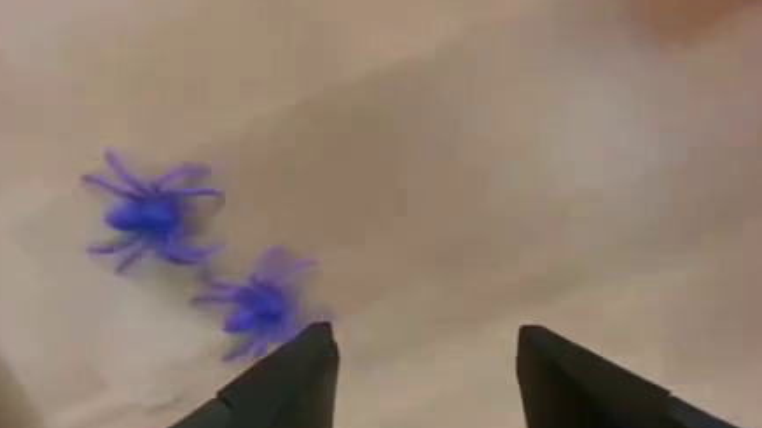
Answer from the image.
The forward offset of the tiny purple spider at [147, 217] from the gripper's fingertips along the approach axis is 3.2 cm.
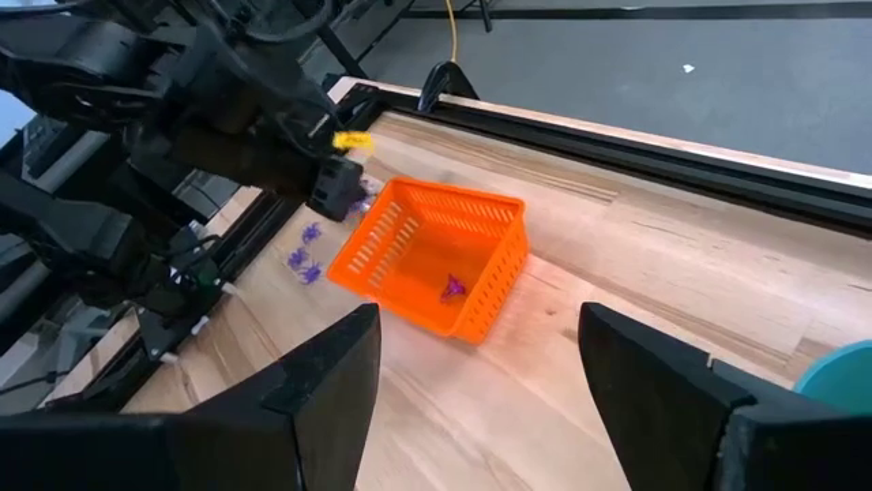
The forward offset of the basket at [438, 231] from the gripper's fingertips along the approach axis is 30.4 cm.
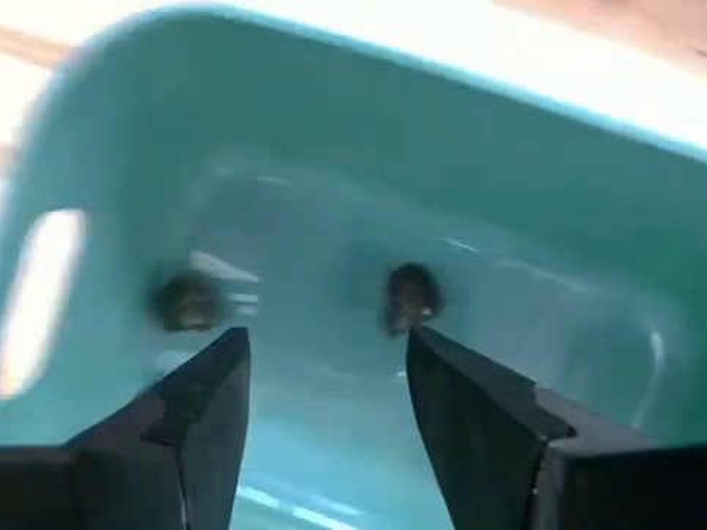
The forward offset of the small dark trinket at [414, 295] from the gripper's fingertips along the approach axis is 4.5 cm.
